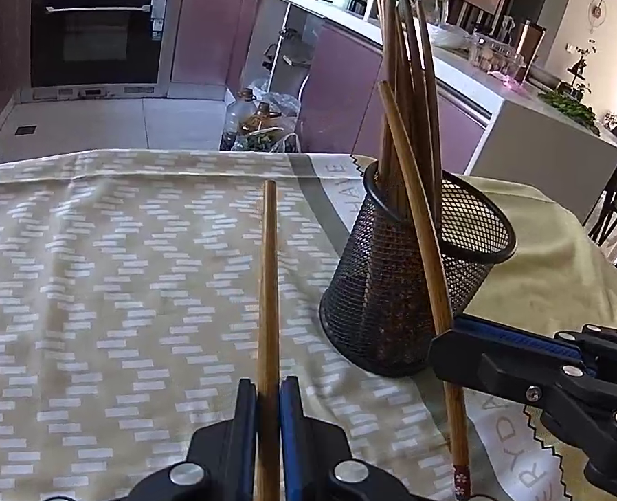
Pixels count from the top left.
> Give me the range from the camera to the wooden chopstick near <267, 332>.
[1] 13.1cm
[2] 26.5cm
[3] 6.5cm
[1]
> How much is the distance from the surface at <124, 217> to the wooden chopstick near <267, 332>?
[1] 79.2cm
[2] 39.2cm
[3] 19.4cm
[3]
> closest to cam between the surface at <194, 102> and the surface at <227, 439>?
[1] the surface at <194, 102>
[2] the surface at <227, 439>
[2]
> From where the camera stands, is the patterned tablecloth near <70, 304> or the surface at <124, 217> closer?
[1] the patterned tablecloth near <70, 304>
[2] the surface at <124, 217>
[1]
> Estimate the camera's range to the surface at <130, 313>.
[1] 4.3cm
[2] 12.6cm
[3] 7.3cm
[4] 21.7cm
[4]
